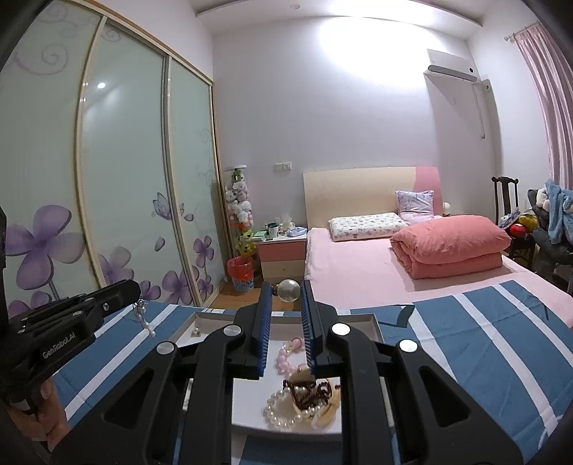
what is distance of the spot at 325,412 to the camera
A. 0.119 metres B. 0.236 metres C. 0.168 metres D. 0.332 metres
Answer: C
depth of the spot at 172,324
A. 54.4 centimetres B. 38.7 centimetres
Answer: B
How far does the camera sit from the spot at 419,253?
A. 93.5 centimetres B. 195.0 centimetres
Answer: A
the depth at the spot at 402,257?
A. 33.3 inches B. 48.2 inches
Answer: B
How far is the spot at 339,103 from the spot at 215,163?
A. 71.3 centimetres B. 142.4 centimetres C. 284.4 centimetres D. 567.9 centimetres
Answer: B
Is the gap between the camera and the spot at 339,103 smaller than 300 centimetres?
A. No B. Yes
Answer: B
